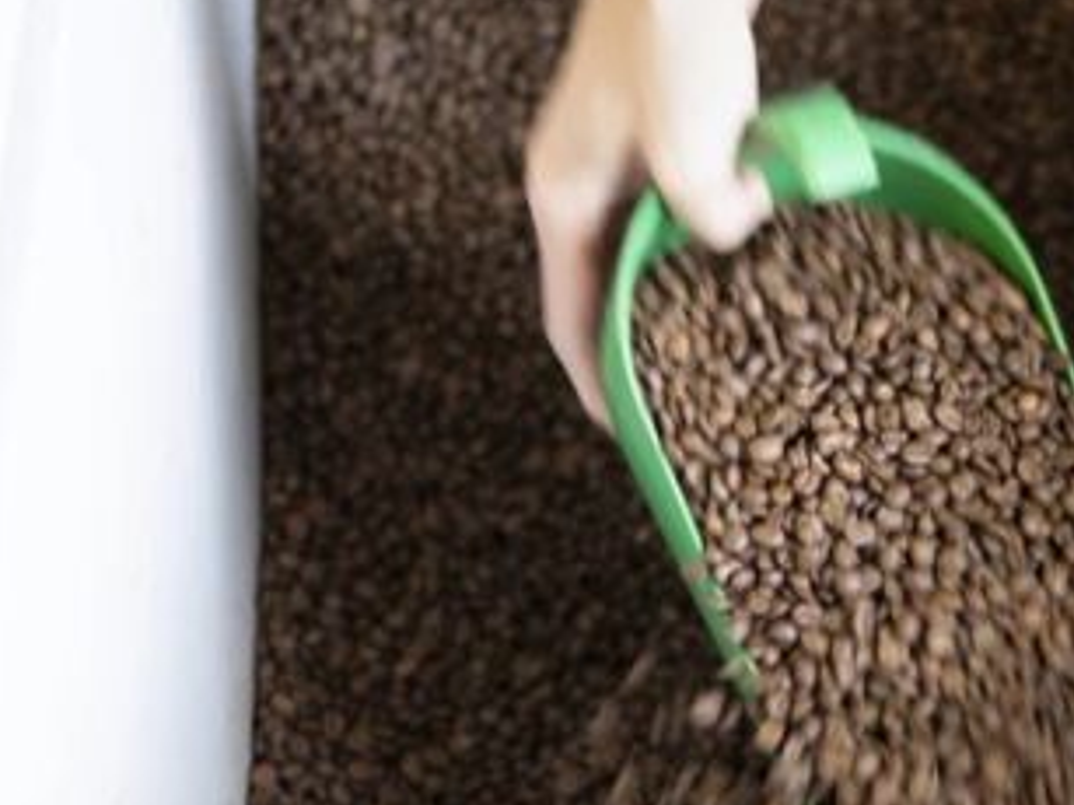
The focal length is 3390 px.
Give me the depth of the green plastic scoop. No need to be exact. Tell me briefly. The depth is 104cm.
